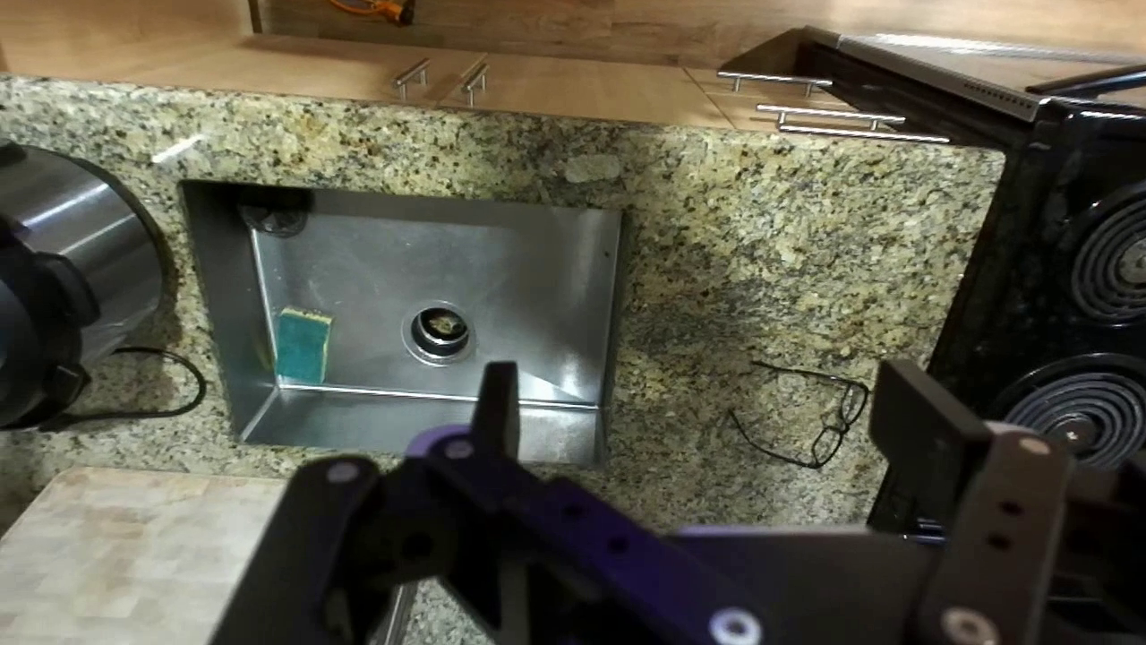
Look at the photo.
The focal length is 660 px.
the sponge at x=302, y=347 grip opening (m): 0.080
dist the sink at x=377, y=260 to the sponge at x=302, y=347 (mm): 195
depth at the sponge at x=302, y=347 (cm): 100.6
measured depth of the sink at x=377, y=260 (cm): 94.5
